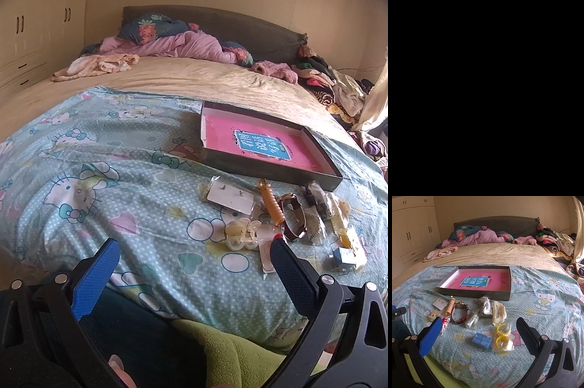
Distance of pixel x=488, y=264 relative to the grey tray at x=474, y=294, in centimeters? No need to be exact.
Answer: 35 centimeters.
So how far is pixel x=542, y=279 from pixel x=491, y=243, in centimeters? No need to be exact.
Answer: 129 centimeters.
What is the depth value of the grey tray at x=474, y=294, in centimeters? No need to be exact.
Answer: 32 centimeters.
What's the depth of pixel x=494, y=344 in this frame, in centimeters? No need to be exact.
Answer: 20 centimeters.
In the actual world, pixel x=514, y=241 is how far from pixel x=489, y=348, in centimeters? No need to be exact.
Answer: 152 centimeters.
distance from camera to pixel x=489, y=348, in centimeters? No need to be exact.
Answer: 19 centimeters.
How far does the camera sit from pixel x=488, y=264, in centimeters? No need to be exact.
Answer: 60 centimeters.
